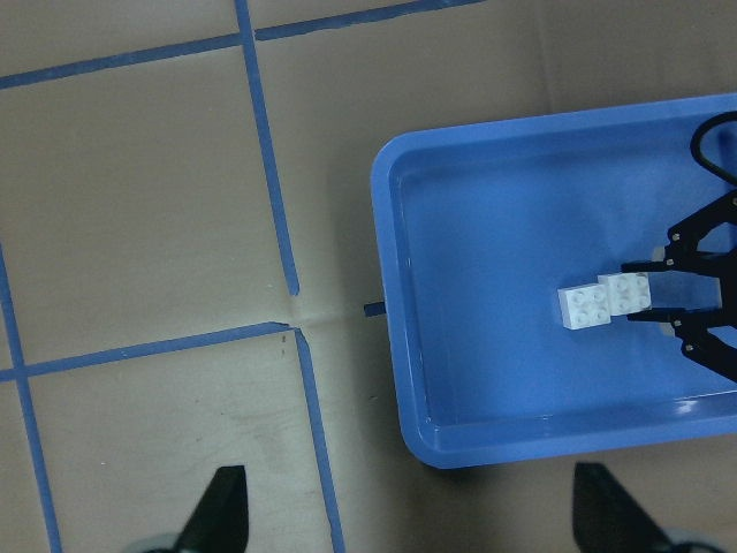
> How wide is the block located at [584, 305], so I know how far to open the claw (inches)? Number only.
1.4
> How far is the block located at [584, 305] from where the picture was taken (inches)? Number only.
16.8
